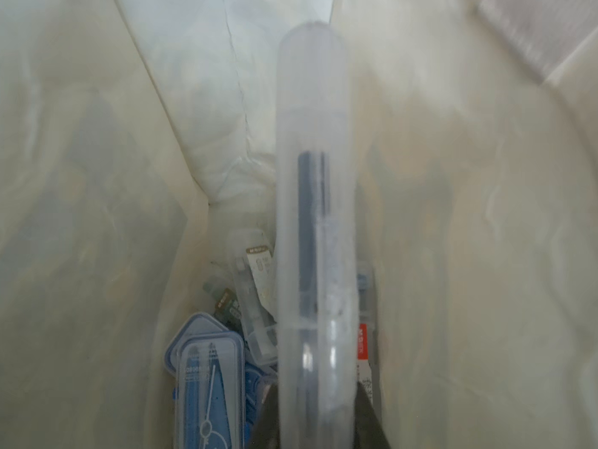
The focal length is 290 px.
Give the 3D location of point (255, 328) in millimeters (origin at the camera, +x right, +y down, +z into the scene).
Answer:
(-35, 80, 235)

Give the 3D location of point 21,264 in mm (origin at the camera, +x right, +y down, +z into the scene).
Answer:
(-121, 17, 131)

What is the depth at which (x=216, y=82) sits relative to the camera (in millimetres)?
226

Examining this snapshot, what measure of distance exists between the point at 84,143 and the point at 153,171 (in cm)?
6.5

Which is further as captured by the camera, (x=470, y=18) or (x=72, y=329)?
(x=72, y=329)

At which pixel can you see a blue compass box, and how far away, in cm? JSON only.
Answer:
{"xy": [209, 379], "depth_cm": 21.9}

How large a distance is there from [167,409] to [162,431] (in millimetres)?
15

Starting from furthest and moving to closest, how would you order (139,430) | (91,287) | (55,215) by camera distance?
(139,430) > (91,287) > (55,215)

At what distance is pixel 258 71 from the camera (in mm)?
218

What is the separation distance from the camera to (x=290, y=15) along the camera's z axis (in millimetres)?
178

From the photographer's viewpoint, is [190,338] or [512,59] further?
[190,338]

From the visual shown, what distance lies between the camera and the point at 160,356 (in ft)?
0.790

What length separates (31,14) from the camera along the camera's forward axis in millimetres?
121

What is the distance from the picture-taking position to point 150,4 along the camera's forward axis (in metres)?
0.172

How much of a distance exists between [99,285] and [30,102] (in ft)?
0.319

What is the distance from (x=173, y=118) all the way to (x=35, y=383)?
0.184 m

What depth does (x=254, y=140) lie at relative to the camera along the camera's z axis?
28.2 centimetres

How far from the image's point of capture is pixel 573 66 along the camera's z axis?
65 mm
